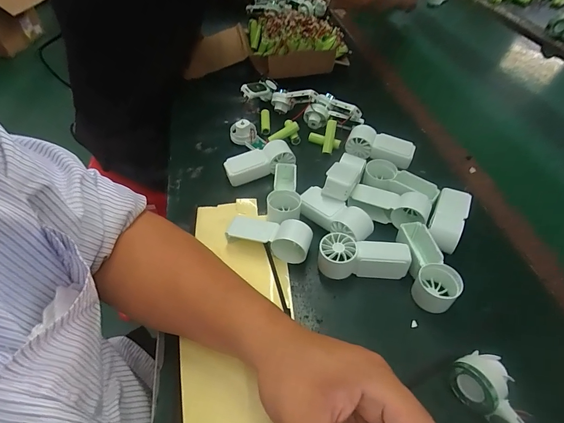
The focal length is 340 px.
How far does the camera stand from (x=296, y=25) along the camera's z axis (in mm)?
685

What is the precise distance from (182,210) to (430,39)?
0.939 m

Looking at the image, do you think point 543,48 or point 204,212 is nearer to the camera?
point 204,212

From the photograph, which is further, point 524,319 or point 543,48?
point 543,48

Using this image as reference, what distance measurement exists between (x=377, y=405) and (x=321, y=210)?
23.0cm

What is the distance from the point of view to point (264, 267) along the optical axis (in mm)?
376

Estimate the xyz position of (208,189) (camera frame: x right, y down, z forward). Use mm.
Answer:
(-102, -30, 466)

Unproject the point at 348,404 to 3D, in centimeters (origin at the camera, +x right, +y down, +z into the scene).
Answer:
(3.9, 11.4, 19.9)

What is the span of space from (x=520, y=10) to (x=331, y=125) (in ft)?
3.197

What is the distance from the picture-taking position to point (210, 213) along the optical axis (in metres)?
0.425

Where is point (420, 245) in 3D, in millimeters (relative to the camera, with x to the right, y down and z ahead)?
(159, 39, 387)

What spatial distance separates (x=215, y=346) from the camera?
10.69 inches

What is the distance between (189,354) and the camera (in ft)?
0.997

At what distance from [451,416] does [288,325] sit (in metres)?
0.168

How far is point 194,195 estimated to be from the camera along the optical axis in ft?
1.495

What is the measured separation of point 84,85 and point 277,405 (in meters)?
0.768

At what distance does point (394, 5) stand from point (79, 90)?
2.484 feet

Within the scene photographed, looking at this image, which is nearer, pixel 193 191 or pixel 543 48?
pixel 193 191

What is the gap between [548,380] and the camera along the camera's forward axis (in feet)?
1.115

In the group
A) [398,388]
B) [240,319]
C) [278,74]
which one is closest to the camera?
[398,388]

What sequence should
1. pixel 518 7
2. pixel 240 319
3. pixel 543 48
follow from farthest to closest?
pixel 518 7, pixel 543 48, pixel 240 319

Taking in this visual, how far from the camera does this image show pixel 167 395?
28.6 centimetres

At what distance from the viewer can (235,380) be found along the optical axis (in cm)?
29.5
